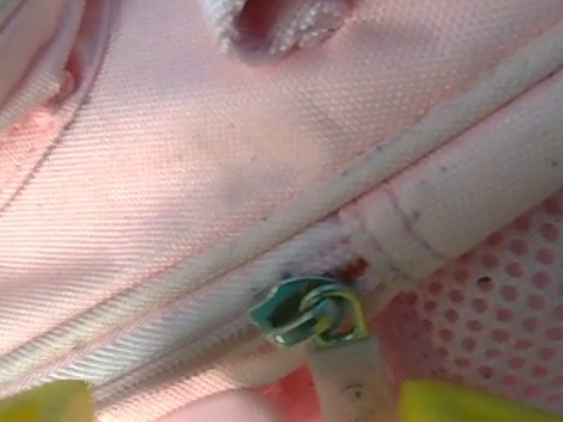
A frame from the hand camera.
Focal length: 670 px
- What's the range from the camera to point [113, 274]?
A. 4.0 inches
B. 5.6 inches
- A. 4.0 inches
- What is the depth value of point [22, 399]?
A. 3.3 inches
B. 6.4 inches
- A. 3.3 inches
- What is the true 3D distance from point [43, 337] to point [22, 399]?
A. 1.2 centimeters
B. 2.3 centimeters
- B. 2.3 centimeters
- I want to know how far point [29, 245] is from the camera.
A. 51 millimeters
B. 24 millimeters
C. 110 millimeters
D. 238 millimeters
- C. 110 millimeters
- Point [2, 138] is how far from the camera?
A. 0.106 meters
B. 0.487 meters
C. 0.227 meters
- A. 0.106 meters
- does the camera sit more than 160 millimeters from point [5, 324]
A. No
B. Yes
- A. No
